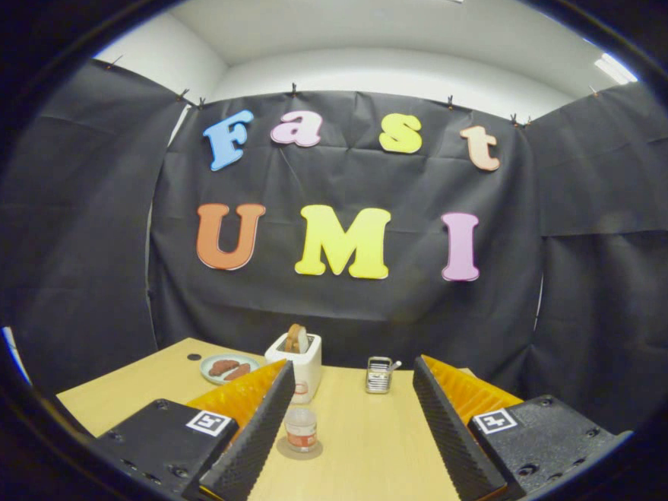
The plate at (229, 368) sits 67.1 cm from the camera.
The round grey coaster at (315, 451) is at a depth of 34.6 cm.
Of pixel (349, 169) and the small metallic cup at (380, 374), the one farther from the camera is pixel (349, 169).
The camera's distance to the white toaster at (302, 362) comes out to 53.4 cm.
The segment joining the plate at (229, 368) and the white toaster at (302, 362) has a length of 32.7 cm.
A straight line from the round grey coaster at (315, 451) to the small metallic cup at (380, 374) would be 32.6 cm long.
Looking at pixel (296, 293) and pixel (244, 158), the camera sits closer to pixel (296, 293).
